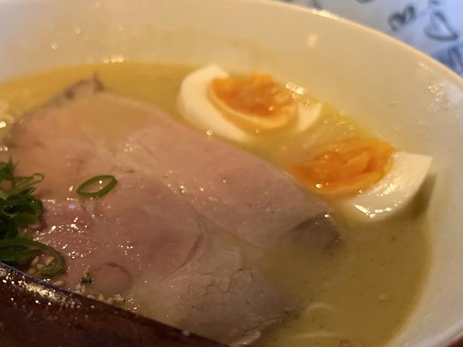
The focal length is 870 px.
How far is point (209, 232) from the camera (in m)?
0.259
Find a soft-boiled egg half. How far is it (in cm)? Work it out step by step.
Location: (242, 105)
Edge pixels: (178, 95), (318, 117)
Apparent size = √((318 − 178)² + (117 − 95)²) = 142 px
Actual size ≈ 5.0 cm
Distance = focal length × actual size / apparent size = 870 × 5.0 / 142 = 30.6 cm
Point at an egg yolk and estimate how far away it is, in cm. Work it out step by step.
Location: (347, 166)
Edge pixels: (300, 179), (393, 153)
Apparent size = √((393 − 300)² + (179 − 153)²) = 97 px
Actual size ≈ 3.1 cm
Distance = focal length × actual size / apparent size = 870 × 3.1 / 97 = 27.8 cm
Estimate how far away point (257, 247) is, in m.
0.257
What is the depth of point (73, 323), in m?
0.202
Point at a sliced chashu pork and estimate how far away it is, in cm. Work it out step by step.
Location: (162, 212)
Edge pixels: (14, 125), (288, 302)
Apparent size = √((288 − 14)² + (302 − 125)²) = 326 px
Actual size ≈ 9.9 cm
Distance = focal length × actual size / apparent size = 870 × 9.9 / 326 = 26.4 cm
